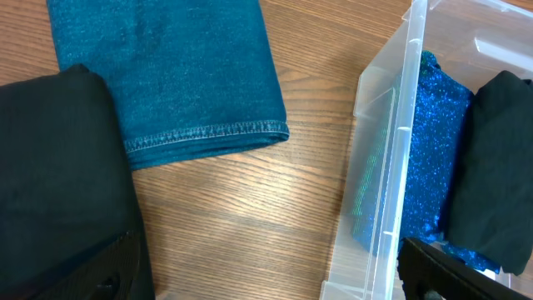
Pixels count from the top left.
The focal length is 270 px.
1. What direction, left or right, puts the gripper in line with the glittery fabric near (443, 96)?
right
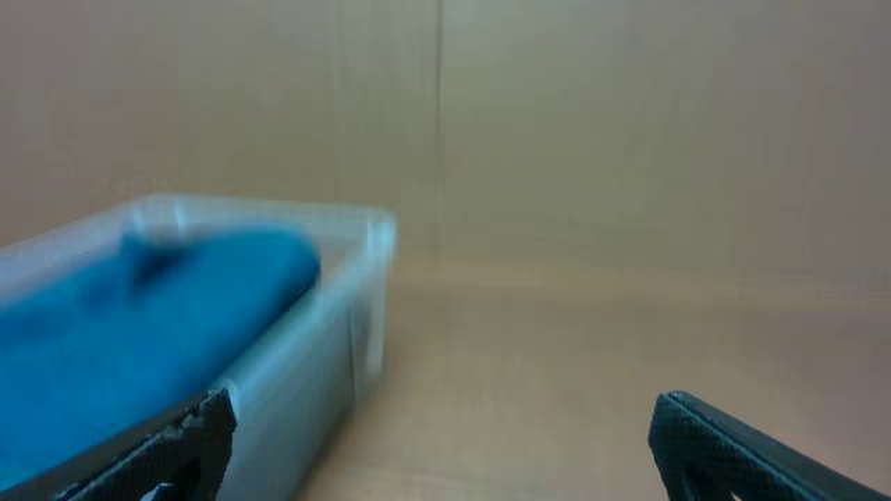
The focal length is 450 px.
2. What direction, left or right, puts the gripper in line with the container near (304, 373)?
left
